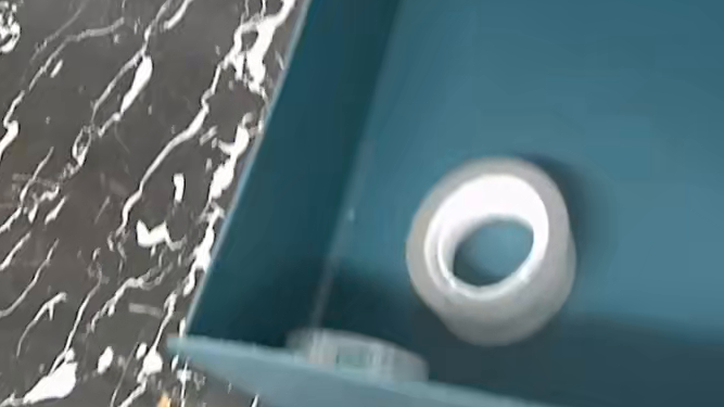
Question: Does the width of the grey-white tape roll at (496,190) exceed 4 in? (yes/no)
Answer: No

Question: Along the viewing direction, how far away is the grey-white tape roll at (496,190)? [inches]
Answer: 8.7 in

